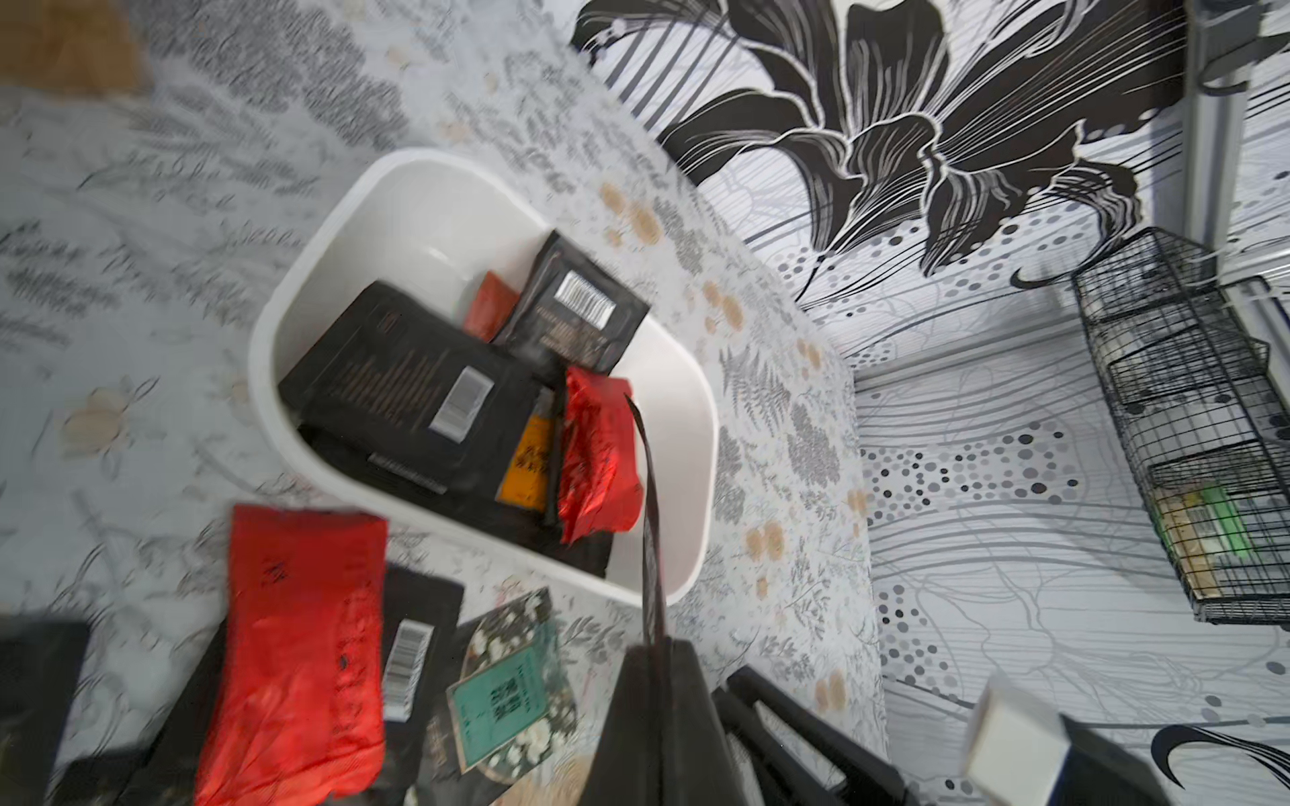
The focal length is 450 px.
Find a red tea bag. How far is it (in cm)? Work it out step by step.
Location: (602, 494)
Edge pixels: (563, 455), (635, 459)
Span in pixels = √((635 − 563)² + (459 − 455)²) = 72 px
Physical span ≈ 4.0 cm
Depth = focal length × physical span ÷ span in pixels = 450 × 4.0 ÷ 72 = 25.0 cm
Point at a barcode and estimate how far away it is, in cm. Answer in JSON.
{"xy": [405, 661], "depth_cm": 20.4}
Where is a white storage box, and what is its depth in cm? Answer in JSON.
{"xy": [427, 225], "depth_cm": 24.2}
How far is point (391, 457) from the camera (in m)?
0.203
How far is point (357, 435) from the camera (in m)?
0.198
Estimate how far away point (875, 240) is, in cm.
58.2
